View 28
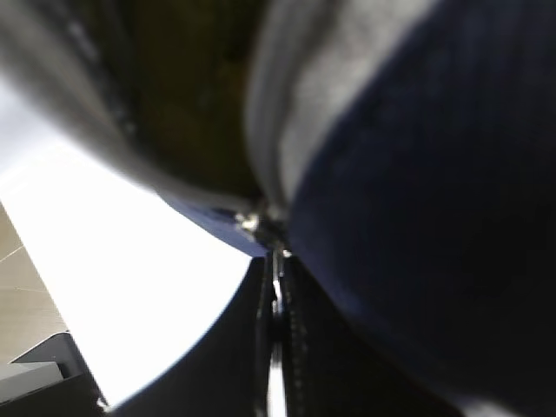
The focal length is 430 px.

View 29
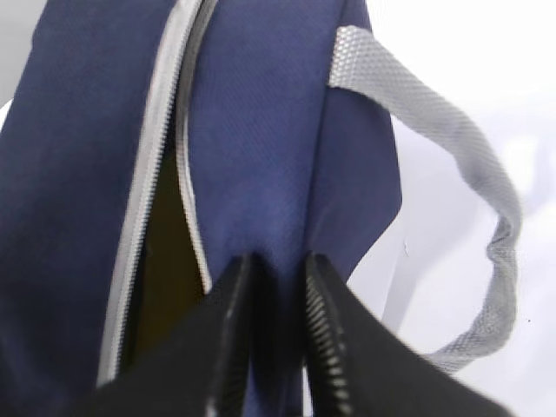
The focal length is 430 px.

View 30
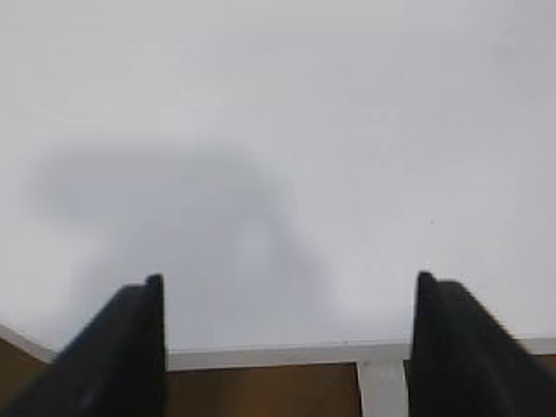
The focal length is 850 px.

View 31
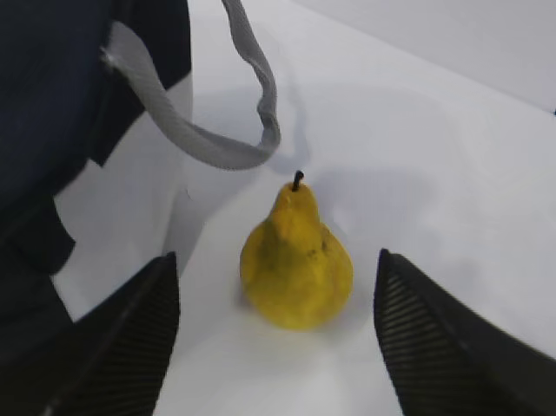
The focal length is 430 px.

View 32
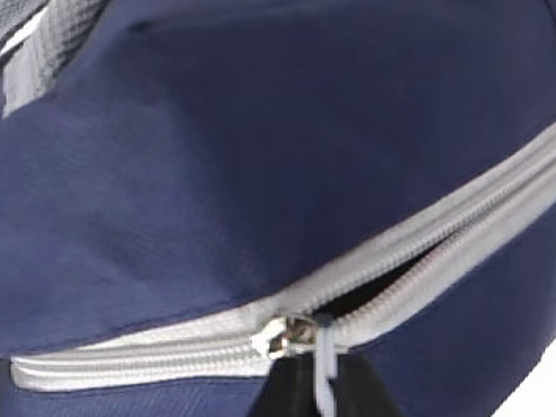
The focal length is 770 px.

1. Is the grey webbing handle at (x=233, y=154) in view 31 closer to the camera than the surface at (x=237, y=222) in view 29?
Nope
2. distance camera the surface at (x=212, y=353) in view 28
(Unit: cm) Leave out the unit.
7.3
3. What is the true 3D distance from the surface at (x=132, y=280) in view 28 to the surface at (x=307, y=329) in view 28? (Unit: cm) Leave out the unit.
14.3
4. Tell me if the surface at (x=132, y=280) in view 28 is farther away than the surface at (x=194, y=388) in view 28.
Yep
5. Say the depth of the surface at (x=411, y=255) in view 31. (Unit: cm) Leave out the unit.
31.7
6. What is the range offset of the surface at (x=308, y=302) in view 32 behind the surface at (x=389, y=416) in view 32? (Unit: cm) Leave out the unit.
3.7
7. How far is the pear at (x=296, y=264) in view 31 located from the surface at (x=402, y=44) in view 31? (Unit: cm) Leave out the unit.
35.1
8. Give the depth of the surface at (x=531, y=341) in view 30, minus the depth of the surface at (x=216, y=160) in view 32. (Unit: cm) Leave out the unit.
21.2
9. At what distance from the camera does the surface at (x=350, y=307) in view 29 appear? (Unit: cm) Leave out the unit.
8.8
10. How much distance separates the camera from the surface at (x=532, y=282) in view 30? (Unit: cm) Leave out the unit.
35.2
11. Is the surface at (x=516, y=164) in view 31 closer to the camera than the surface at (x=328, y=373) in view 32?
Nope
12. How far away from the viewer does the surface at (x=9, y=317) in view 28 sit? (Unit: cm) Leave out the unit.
95.4
